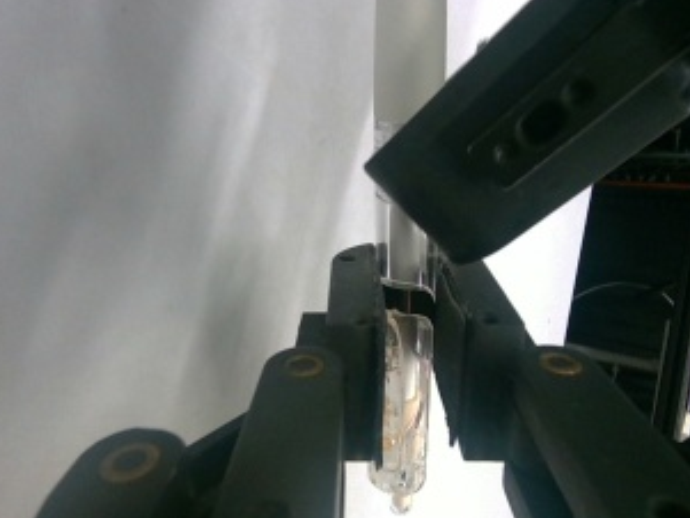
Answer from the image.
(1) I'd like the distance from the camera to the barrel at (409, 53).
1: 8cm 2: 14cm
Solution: 1: 8cm
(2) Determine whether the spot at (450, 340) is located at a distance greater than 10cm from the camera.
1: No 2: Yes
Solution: 1: No
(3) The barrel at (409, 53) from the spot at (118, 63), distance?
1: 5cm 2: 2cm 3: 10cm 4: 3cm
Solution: 1: 5cm
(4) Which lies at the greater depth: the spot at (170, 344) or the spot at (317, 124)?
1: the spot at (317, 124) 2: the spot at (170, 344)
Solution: 1: the spot at (317, 124)
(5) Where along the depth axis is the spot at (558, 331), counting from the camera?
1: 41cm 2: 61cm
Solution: 1: 41cm
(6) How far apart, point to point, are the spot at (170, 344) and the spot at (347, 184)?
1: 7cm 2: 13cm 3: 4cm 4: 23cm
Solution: 1: 7cm
